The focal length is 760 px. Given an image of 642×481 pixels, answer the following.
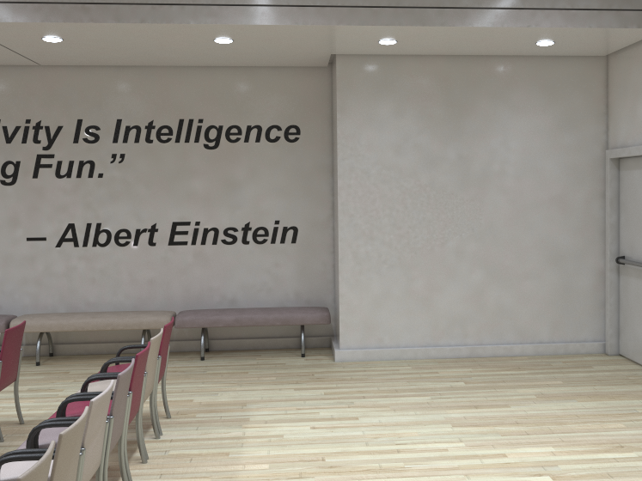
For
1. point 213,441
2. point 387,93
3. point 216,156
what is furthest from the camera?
point 216,156

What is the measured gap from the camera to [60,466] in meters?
3.53

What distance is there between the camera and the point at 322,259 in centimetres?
960

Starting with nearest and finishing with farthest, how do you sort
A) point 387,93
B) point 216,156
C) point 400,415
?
point 400,415
point 387,93
point 216,156

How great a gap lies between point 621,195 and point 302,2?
4282mm

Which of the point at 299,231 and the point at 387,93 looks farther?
the point at 299,231

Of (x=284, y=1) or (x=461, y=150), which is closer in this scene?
(x=284, y=1)

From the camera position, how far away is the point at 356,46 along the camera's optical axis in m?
8.11

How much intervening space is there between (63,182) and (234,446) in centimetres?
483

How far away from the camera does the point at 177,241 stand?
31.2ft

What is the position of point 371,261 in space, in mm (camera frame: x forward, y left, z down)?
(8766, -586, 242)

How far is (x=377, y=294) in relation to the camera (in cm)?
880

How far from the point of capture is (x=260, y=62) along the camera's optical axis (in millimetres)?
9072

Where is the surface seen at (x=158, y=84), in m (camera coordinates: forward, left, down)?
(9.39, 1.98, -1.91)

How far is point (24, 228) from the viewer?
372 inches

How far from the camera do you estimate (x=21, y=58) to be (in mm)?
8823

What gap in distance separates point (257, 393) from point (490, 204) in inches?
137

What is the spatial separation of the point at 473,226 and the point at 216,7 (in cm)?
381

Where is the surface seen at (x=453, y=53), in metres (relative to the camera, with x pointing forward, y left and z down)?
(8.52, -1.50, -2.12)

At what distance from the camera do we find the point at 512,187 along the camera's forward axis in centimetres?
878

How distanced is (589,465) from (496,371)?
9.24 feet

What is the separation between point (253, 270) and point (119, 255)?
5.41 ft

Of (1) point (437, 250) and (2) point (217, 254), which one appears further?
(2) point (217, 254)
